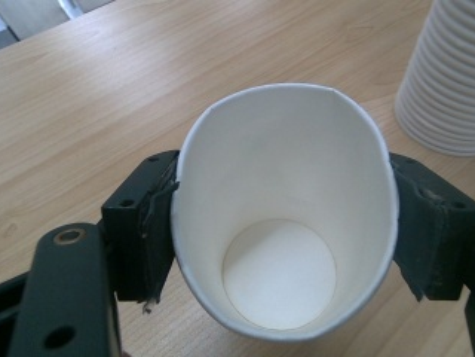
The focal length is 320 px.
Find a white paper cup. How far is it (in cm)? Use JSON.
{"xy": [285, 211], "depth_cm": 15.4}
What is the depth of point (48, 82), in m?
0.267
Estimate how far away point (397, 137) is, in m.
0.211
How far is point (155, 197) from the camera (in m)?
0.079
